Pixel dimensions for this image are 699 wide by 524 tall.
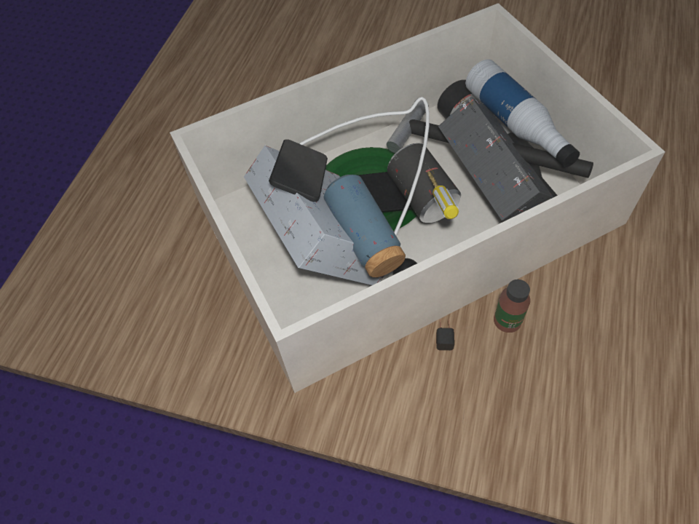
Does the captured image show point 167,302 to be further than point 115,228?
No

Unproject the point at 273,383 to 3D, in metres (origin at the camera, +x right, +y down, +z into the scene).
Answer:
(-0.110, 0.176, 0.886)

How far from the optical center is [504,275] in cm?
92.2

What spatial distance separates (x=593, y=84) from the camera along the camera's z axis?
3.875 ft

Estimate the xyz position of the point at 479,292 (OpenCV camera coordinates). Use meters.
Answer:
(0.196, 0.047, 0.926)

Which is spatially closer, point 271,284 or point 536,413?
point 536,413

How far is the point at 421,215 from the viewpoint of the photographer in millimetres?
937

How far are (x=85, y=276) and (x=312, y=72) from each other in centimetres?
59.1

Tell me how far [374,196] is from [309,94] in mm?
195

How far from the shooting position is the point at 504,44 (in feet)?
3.52

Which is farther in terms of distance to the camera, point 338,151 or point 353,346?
point 338,151

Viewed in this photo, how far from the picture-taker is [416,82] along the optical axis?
1.09 meters

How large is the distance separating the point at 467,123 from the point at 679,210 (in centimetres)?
38.5

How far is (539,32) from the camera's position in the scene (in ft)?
4.17

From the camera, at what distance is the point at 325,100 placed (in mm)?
1020

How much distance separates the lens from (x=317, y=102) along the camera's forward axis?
3.335ft

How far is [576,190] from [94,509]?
1295 mm
